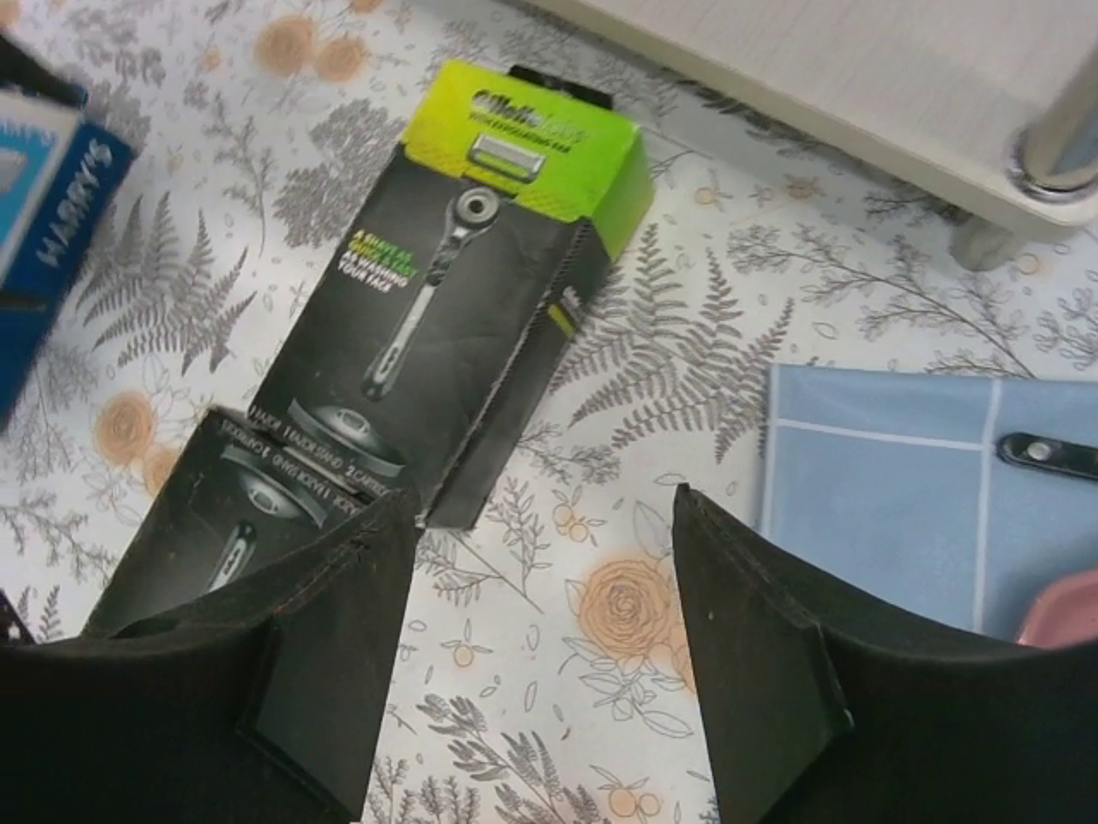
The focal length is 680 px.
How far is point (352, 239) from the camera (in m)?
0.289
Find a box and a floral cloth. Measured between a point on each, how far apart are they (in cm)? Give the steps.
Box: pixel (414, 368), depth ≈ 27.2 cm
Floral cloth: pixel (542, 704), depth ≈ 28.8 cm
Offset across the image ≈ 15.2 cm
Depth offset = 28.8 - 27.2 = 1.6 cm
Straight-line distance = √(offset across the image² + depth offset²) = √(15.2² + 1.6²) = 15.3 cm
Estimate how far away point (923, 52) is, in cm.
23.2
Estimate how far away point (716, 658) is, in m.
0.111
